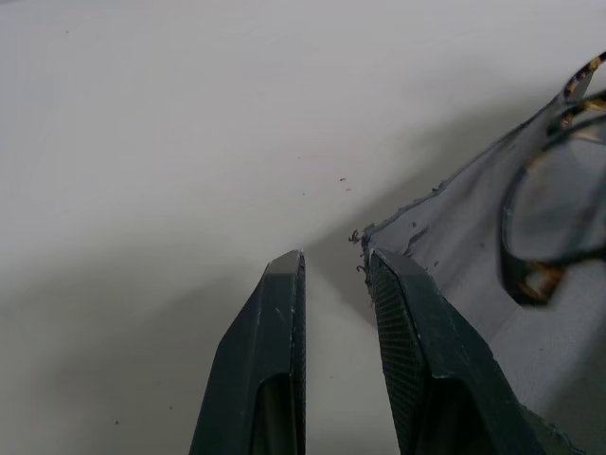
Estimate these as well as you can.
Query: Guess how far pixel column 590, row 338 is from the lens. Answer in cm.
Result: Roughly 13.5 centimeters
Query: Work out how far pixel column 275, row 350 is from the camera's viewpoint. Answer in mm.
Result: Roughly 64 millimeters
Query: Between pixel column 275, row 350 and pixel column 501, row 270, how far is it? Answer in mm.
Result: Roughly 122 millimeters
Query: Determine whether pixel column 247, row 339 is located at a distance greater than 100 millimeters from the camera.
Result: No
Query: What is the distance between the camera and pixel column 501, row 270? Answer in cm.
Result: Roughly 15.1 centimeters
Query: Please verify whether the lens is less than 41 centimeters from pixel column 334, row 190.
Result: Yes
